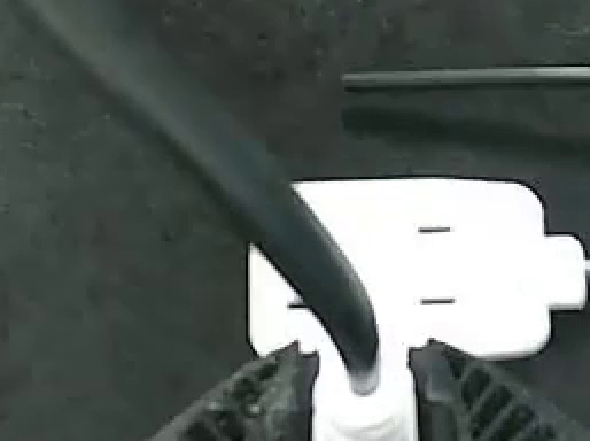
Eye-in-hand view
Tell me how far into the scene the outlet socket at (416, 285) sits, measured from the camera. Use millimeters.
It's roughly 170 millimeters from the lens.
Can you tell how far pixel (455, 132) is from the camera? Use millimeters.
About 194 millimeters from the camera.
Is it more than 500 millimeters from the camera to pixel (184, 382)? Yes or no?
no
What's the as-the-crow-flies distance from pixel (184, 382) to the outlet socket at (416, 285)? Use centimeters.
I get 4.8 centimeters.
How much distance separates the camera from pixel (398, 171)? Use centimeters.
That's 19.3 centimeters.
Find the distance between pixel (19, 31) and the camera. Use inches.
I'd say 8.0 inches.
